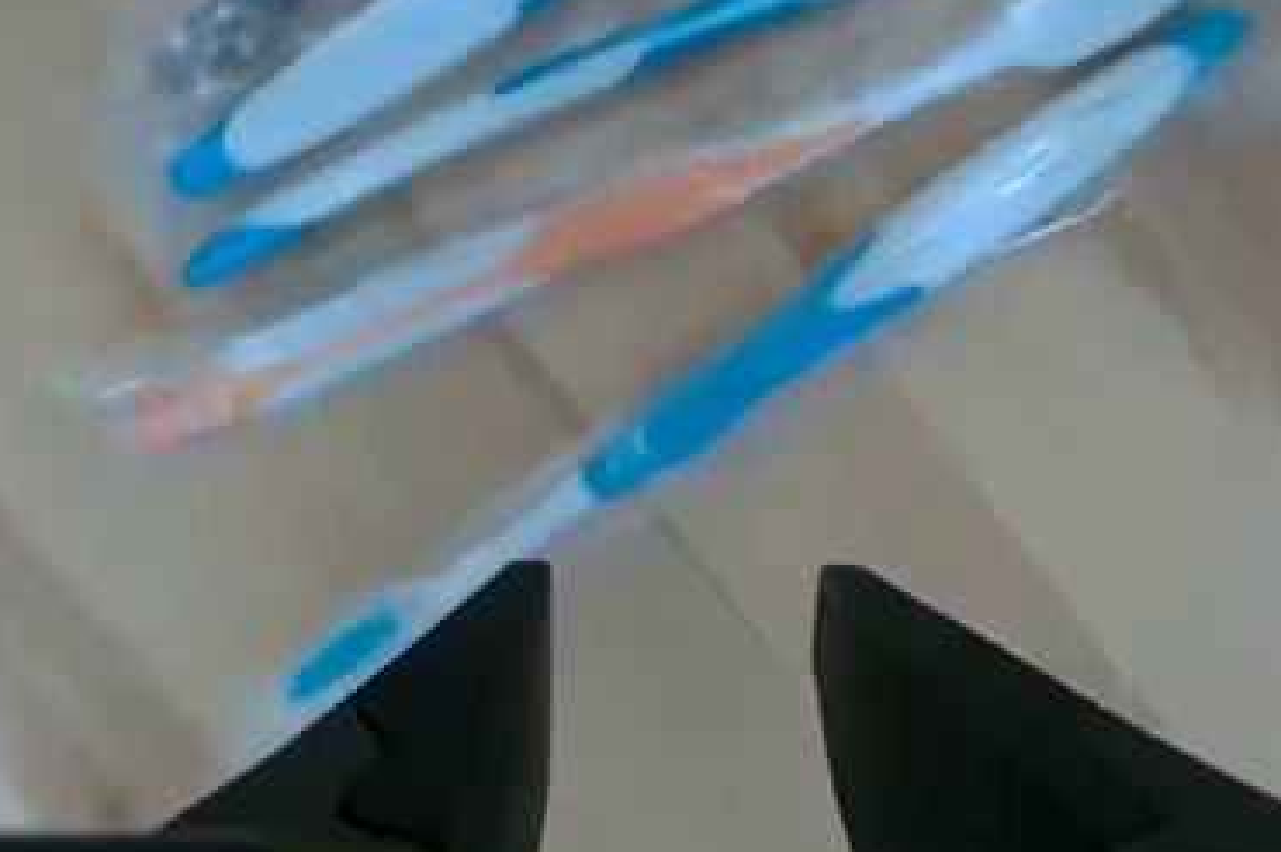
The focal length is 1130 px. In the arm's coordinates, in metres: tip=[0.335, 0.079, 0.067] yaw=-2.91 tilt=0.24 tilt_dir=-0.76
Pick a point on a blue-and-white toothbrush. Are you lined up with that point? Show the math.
Blue-and-white toothbrush: pixel (818, 309)
Where the gripper would land: (707, 454)
Gap right in the image ~ 0.017 m
Gap up in the image ~ 0.024 m
Image right, in the arm's axes = (cos(yaw), sin(yaw)) = (cos(-2.91), sin(-2.91)) = (-0.973, -0.230)
Image up, in the arm's axes = (-sin(yaw), cos(yaw)) = (0.230, -0.973)
Move = gap right * image right + gap up * image up = 0.017 * (-0.973, -0.230) + 0.024 * (0.230, -0.973) = (-0.011, -0.027) m
Goal = tip + move = (0.335, 0.079) + (-0.011, -0.027) = (0.324, 0.052) m
Distance to move = sqrt((-0.011)**2 + (-0.027)**2) = 0.029 m
Lined up (within 0.02 m)? 0.029 >= 0.02, so no
